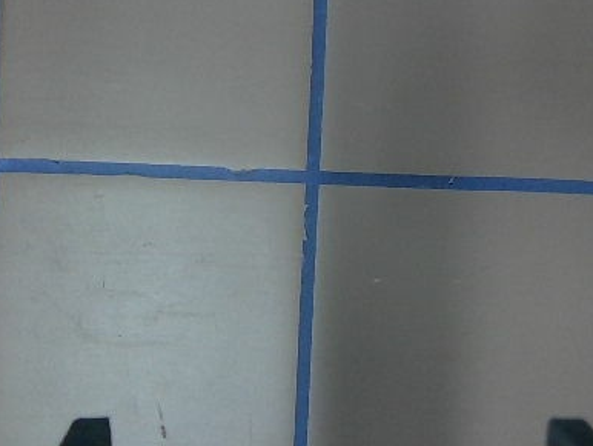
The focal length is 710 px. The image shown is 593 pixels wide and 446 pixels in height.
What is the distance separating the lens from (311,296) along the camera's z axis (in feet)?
1.742

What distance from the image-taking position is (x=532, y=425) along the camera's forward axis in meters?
0.544

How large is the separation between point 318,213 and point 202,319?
117 mm

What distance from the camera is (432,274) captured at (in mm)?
532

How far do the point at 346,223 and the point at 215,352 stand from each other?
0.447 feet

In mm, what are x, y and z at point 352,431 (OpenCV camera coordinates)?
(41, 154, 541)

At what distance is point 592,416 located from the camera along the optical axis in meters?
0.545

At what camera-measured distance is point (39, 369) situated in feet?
1.744

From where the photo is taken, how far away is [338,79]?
516 millimetres

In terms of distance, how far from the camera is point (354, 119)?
51.9 cm

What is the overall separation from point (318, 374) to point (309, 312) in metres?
0.046

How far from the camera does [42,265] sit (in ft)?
1.720

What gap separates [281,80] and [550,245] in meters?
0.231

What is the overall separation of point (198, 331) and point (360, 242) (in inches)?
5.37

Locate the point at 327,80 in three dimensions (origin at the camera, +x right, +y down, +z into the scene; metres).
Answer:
(0.023, -0.104, 0.516)

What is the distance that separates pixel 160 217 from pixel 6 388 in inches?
6.79

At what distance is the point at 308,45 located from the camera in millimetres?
513

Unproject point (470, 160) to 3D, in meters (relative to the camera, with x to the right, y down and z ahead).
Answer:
(0.127, -0.046, 0.524)
